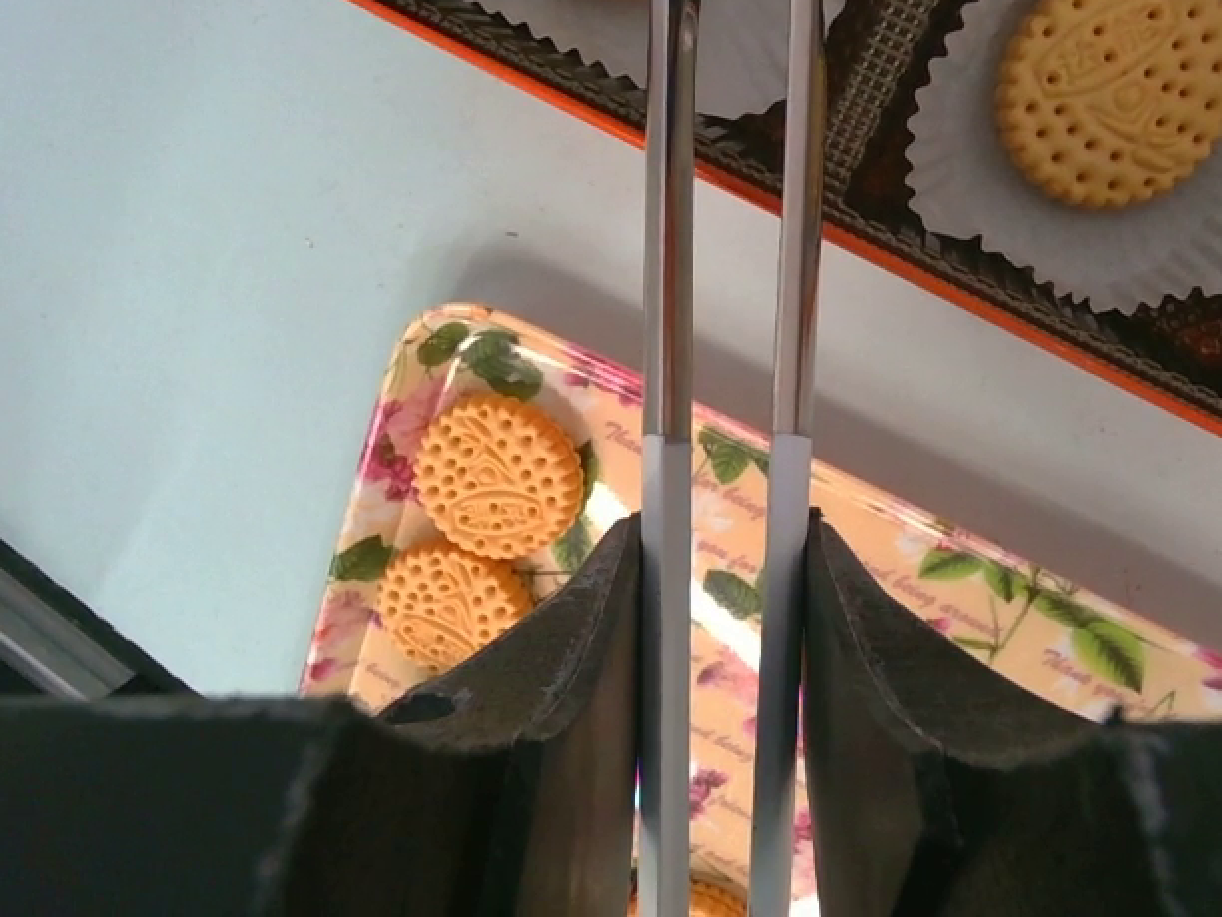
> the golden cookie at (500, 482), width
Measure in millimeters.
roughly 46 millimeters
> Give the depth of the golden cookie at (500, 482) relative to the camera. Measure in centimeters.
Maybe 23.7 centimeters.
